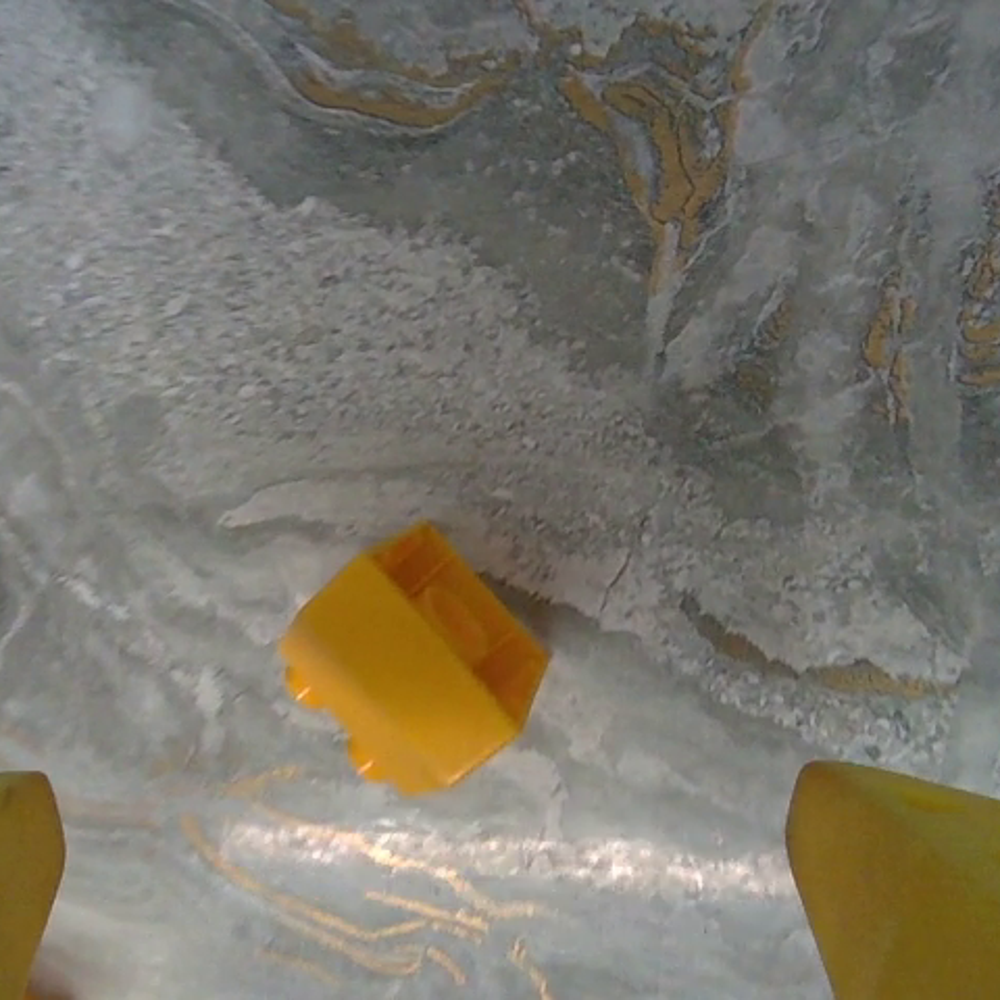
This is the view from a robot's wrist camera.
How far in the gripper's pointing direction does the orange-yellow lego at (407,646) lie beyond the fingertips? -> The orange-yellow lego at (407,646) is 2.0 cm ahead.
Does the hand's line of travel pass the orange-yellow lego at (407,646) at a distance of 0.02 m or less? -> Yes
